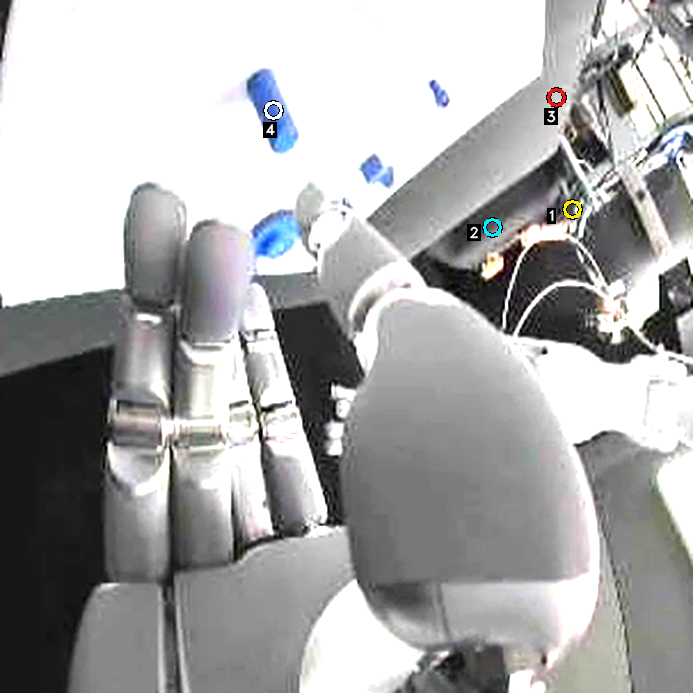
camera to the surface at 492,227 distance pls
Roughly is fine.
140 centimetres
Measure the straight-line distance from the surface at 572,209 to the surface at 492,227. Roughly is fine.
42 centimetres
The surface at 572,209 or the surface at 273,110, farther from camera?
the surface at 572,209
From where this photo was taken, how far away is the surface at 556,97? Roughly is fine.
34 centimetres
